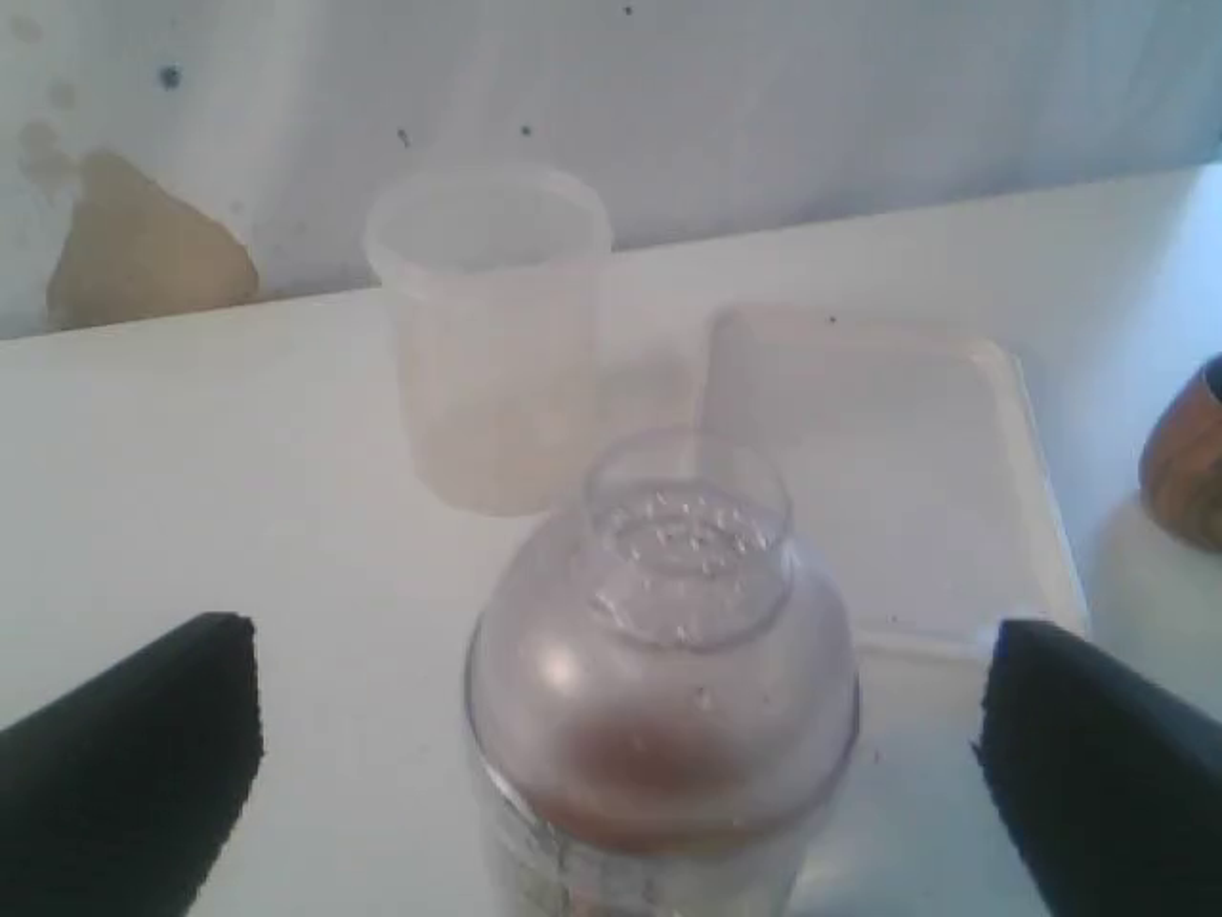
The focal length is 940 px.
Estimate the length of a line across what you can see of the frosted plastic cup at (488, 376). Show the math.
Physical size ≈ 15.8 cm
Endpoints: (488, 169), (488, 512)
Apparent size = 512 - 169 = 343 px
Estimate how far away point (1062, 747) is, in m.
0.101
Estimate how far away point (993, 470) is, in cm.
47.2
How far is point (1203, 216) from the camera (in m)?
0.699
